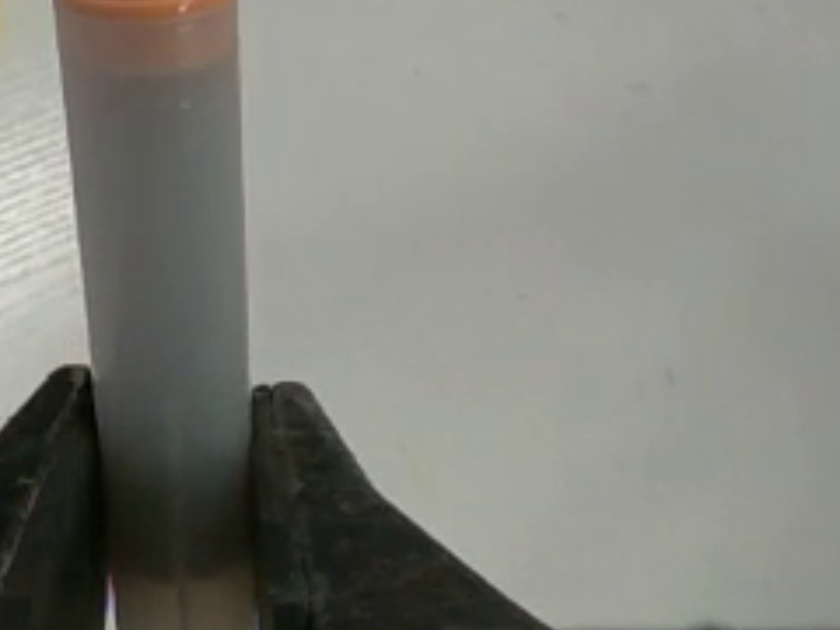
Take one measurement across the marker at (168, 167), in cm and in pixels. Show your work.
Physical span ≈ 1.3 cm
Opposite edges: (76, 170), (240, 165)
Apparent span = sqrt((240 - 76)^2 + (170 - 165)^2) = 164 px
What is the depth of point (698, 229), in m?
0.531
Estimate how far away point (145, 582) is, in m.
0.119
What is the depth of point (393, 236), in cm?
46.7
